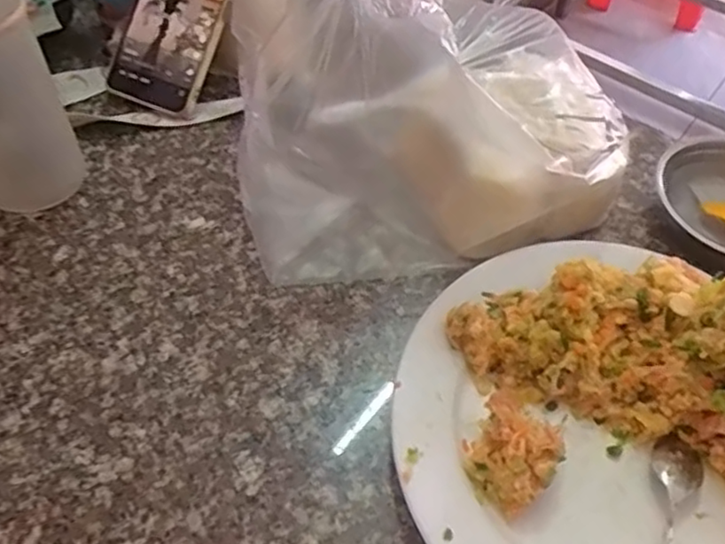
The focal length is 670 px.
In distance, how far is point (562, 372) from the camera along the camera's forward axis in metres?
0.36

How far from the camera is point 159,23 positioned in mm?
561

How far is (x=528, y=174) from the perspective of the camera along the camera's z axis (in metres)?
0.39

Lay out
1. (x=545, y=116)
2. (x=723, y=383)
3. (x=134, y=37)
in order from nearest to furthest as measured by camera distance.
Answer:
1. (x=723, y=383)
2. (x=545, y=116)
3. (x=134, y=37)

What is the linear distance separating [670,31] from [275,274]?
186.4cm

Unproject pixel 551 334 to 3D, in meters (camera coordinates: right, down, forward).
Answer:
(0.107, 0.035, 0.368)

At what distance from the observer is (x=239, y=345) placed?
42.3cm

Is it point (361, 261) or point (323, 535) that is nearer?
point (323, 535)

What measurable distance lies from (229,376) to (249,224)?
4.48 inches

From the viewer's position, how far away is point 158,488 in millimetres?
370

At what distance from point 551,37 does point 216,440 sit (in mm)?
332

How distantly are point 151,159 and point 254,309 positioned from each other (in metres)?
0.17

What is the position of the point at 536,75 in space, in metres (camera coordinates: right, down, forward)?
(0.119, -0.134, 0.440)

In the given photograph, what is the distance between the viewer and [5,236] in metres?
0.48

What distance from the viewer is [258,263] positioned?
18.22 inches

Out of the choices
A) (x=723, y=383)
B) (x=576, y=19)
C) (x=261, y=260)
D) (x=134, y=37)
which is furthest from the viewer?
(x=576, y=19)

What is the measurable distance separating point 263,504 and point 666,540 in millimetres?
206

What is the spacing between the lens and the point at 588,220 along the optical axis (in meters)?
0.45

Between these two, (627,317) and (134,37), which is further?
(134,37)

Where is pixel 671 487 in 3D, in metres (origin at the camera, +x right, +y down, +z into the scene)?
(0.160, 0.112, 0.333)

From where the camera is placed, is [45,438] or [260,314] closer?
[45,438]

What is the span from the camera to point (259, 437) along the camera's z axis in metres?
0.39

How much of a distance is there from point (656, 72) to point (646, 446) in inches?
68.78
